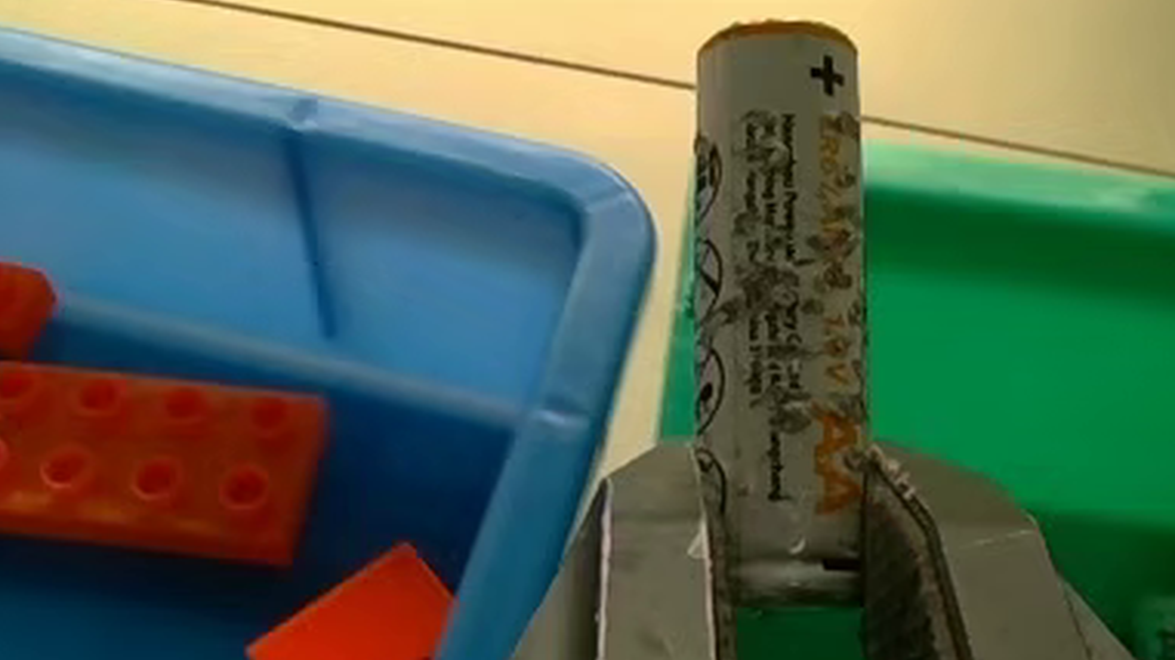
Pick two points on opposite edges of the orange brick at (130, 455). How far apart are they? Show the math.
Physical size ≈ 3.0 cm
Opposite edges: (120, 544), (139, 378)
Size in the image = √((139 - 120)² + (544 - 378)²) = 167 px
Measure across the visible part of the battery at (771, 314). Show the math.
Physical size ≈ 1.5 cm
Opposite edges: (695, 314), (865, 314)
Size in the image = 865 - 695 = 170 px
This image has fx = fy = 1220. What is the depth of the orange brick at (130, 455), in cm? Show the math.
Distance = focal length × physical size / size in the image = 1220 × 3.0 / 167 = 21.9 cm
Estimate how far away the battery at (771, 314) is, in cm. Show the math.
Distance = focal length × physical size / size in the image = 1220 × 1.5 / 170 = 10.8 cm
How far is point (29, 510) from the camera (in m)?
0.21
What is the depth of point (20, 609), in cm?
21.2
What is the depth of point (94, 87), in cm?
19.5
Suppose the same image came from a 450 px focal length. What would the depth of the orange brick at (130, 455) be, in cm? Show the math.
Distance = focal length × physical size / size in the image = 450 × 3.0 / 167 = 8.1 cm
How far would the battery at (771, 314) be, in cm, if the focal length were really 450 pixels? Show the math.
Distance = focal length × physical size / size in the image = 450 × 1.5 / 170 = 4.0 cm
